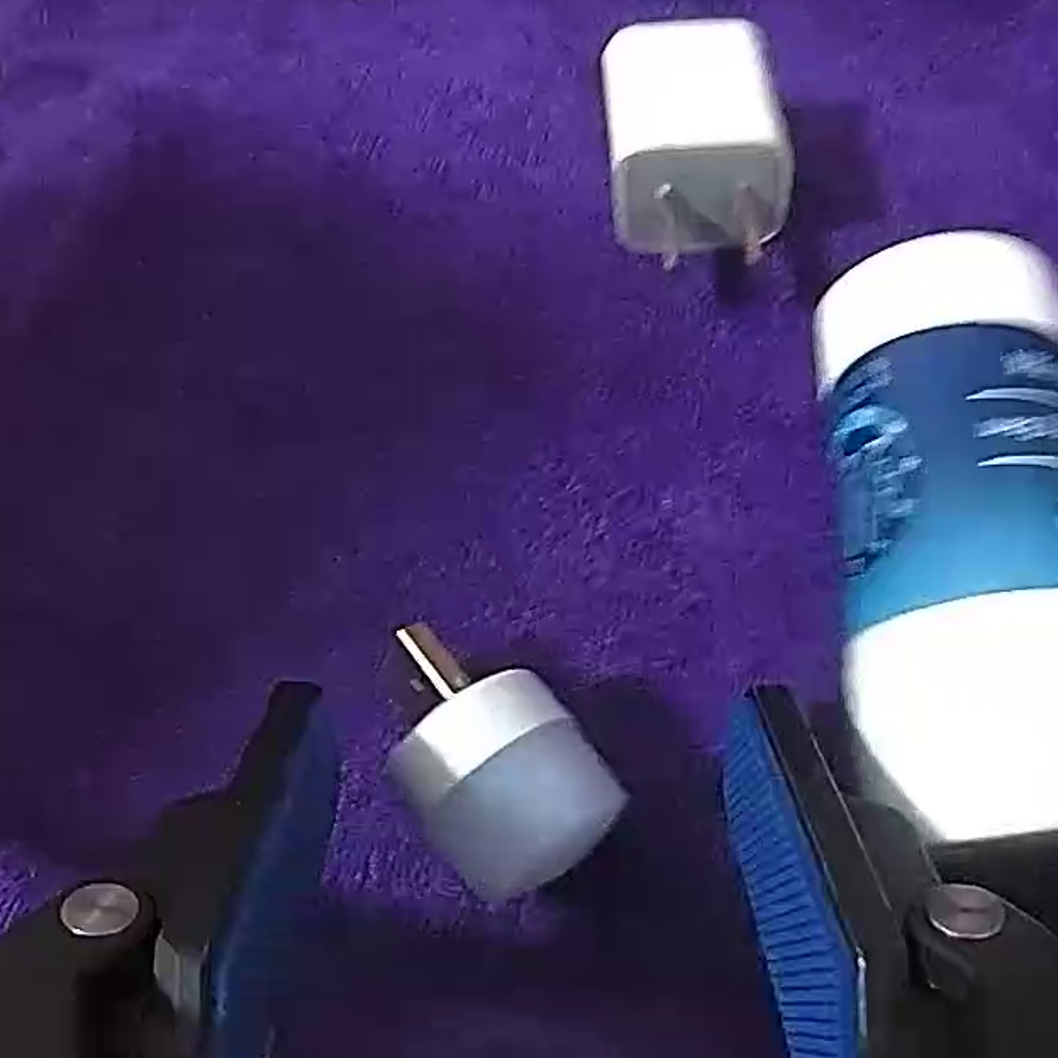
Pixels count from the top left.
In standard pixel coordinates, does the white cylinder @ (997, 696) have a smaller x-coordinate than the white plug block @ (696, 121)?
no

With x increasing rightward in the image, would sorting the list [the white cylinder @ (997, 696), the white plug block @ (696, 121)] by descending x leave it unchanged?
yes

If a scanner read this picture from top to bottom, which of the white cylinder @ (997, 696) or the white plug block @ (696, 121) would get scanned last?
the white cylinder

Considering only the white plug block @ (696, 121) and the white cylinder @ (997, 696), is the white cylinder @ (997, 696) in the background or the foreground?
the foreground

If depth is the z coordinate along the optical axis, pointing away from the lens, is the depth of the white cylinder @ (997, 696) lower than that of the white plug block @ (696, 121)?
yes

